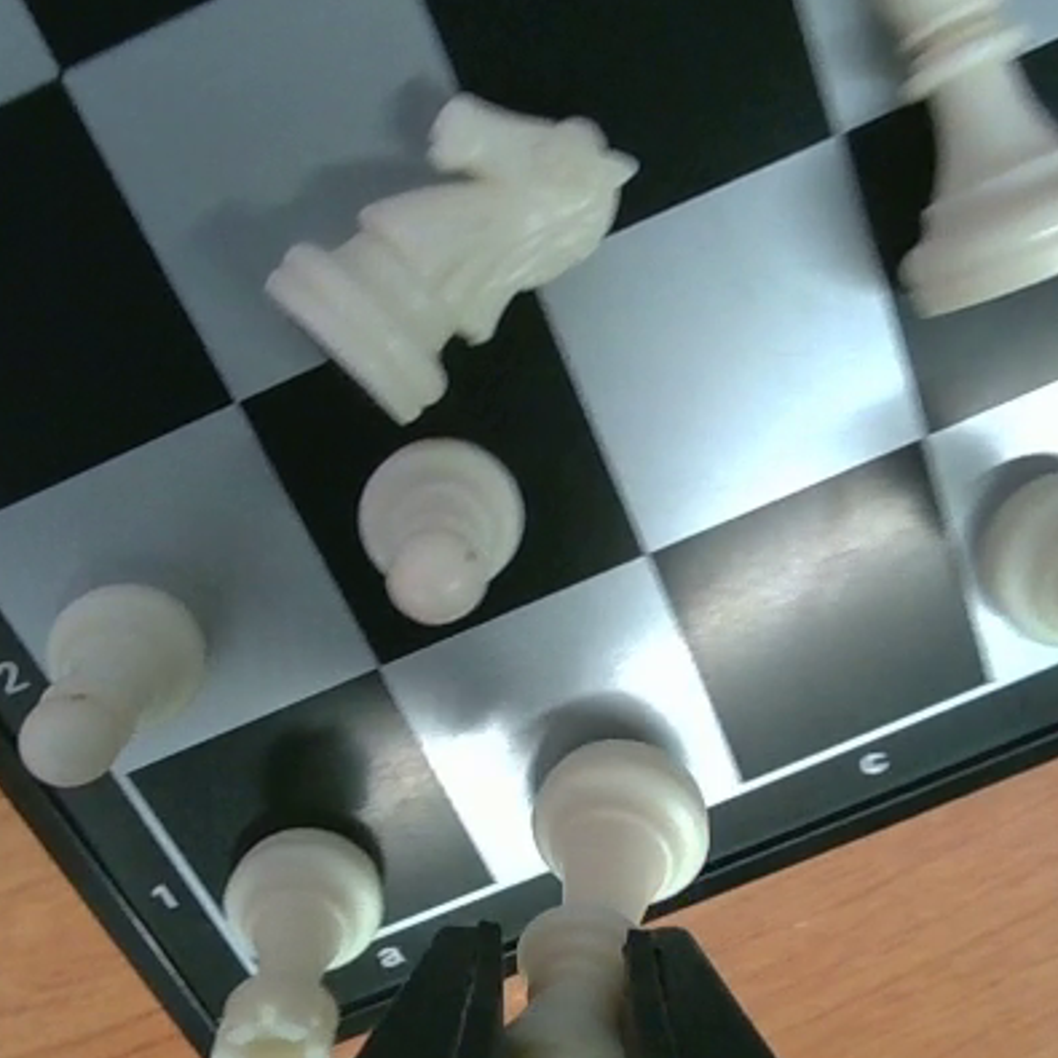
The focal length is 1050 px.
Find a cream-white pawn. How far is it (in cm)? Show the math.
Position in the image: (437, 510)
Edges: (370, 478), (498, 570)
Apparent size = sqrt((498 - 370)^2 + (570 - 478)^2) = 158 px
Real size ≈ 1.5 cm
Depth = focal length * real size / apparent size = 1050 * 1.5 / 158 = 10.0 cm
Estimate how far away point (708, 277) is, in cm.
10.2
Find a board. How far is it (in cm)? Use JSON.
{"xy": [9, 191], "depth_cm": 9.4}
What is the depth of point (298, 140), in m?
0.09
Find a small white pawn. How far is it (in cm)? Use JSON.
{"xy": [127, 652], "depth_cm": 10.3}
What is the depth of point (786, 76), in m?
0.10
